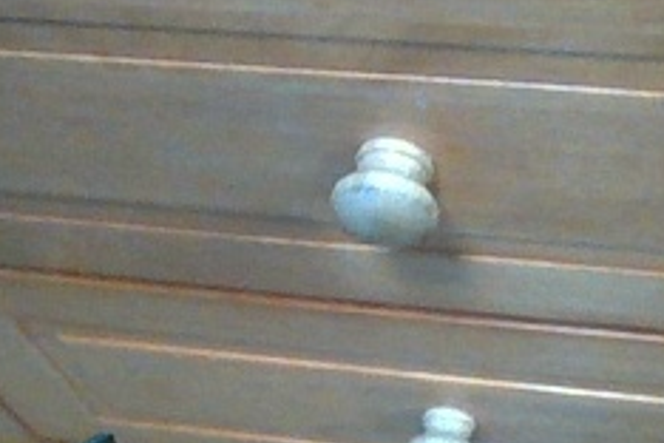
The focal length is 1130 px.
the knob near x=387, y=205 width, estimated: 23 millimeters
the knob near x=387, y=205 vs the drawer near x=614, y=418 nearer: The knob
